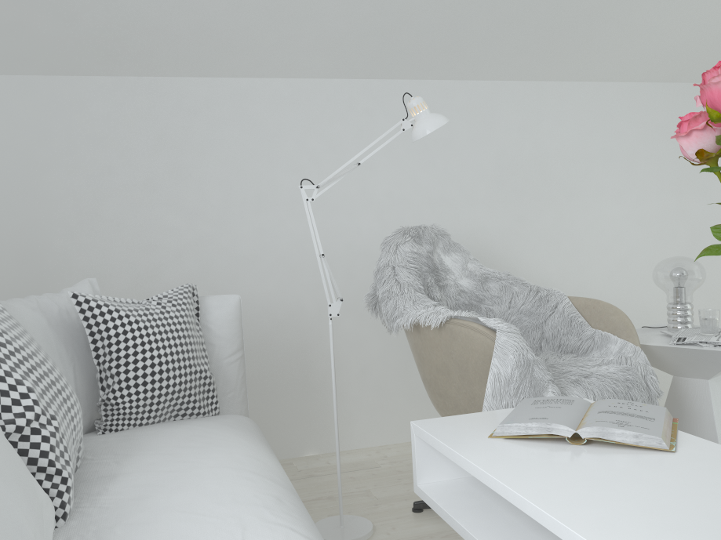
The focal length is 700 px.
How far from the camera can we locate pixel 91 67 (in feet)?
8.83

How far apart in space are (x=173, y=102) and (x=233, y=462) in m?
1.77

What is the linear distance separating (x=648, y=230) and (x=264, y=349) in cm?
199

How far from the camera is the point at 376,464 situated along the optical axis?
2853mm

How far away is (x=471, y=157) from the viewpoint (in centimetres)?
319

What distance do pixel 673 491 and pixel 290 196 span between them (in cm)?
215

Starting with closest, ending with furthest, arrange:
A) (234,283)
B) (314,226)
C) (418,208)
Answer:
(314,226) < (234,283) < (418,208)

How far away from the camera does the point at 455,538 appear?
2.12m

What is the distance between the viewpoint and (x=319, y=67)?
293 cm

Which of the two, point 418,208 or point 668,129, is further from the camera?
point 668,129

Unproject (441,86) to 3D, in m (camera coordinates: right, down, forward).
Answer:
(0.36, -0.83, 3.14)

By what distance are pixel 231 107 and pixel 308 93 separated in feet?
1.11

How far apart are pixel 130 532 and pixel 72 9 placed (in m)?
1.98

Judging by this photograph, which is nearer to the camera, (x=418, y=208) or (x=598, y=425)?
(x=598, y=425)

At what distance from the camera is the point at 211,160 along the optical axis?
2.87 meters

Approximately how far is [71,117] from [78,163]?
18 centimetres

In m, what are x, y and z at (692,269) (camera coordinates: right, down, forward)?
(1.21, 0.00, 2.54)

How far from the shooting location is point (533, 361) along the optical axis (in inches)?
74.0

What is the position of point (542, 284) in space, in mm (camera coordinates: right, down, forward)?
(865, 71, 3312)

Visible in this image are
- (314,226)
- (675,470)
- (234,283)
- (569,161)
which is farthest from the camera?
(569,161)

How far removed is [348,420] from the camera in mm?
3062

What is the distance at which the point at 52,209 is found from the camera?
270 centimetres

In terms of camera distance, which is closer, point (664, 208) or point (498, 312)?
point (498, 312)
